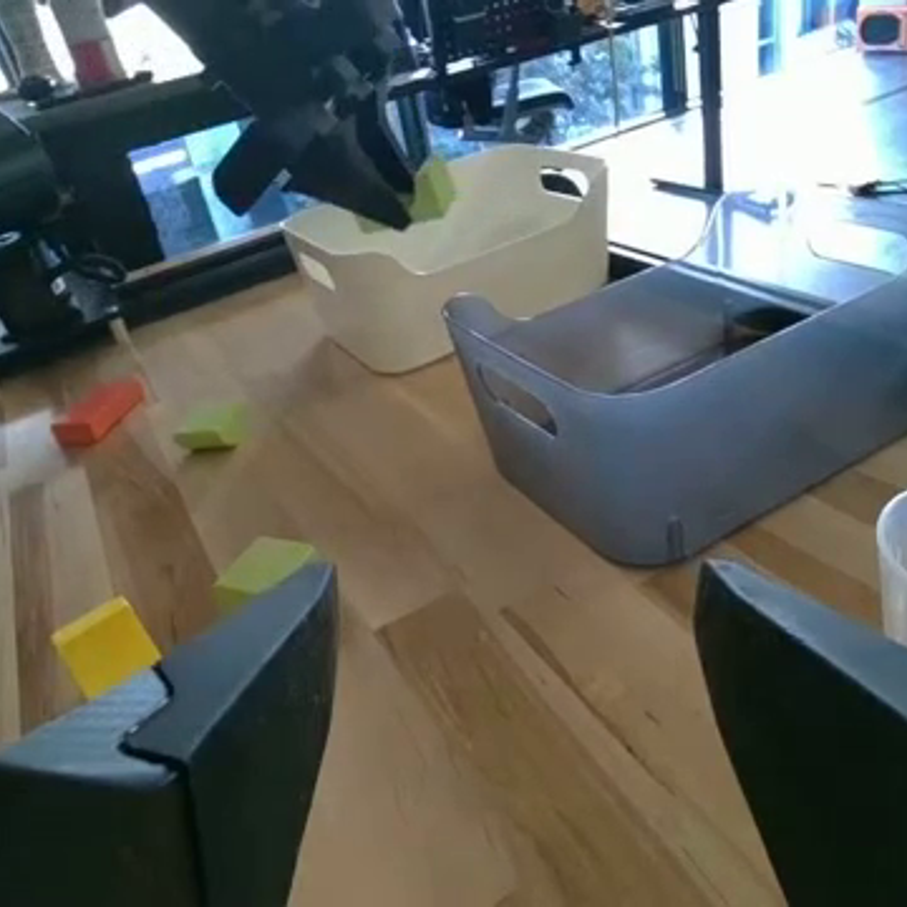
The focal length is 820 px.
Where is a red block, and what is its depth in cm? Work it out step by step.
Position in the image: (112, 401)
Endpoints: (64, 444), (133, 382)
Apparent size = sqrt((133 - 64)^2 + (444 - 382)^2) = 93 px
True size ≈ 6.2 cm
Distance from the camera = focal length * true size / apparent size = 820 * 6.2 / 93 = 54.7 cm
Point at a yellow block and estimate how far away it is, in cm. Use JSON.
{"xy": [107, 643], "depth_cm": 30.6}
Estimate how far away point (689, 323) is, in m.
0.445
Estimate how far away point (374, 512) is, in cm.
38.8
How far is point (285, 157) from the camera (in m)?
0.440
